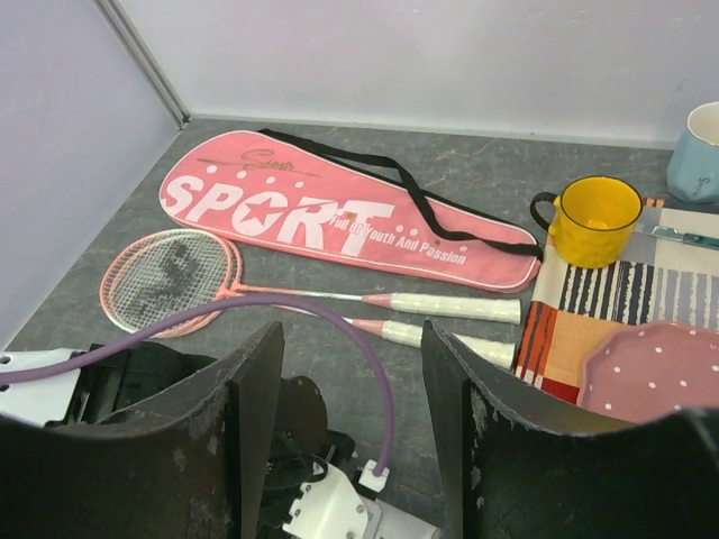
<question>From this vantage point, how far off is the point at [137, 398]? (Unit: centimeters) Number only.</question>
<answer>27.2</answer>
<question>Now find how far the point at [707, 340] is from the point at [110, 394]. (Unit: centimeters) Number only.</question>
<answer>56.6</answer>
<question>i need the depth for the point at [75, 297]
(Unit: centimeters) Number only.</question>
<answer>76.3</answer>
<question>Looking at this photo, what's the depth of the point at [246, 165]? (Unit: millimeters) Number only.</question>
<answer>837</answer>
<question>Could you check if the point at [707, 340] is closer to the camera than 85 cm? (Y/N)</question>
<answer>Y</answer>
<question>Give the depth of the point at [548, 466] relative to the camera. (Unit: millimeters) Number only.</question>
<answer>53</answer>
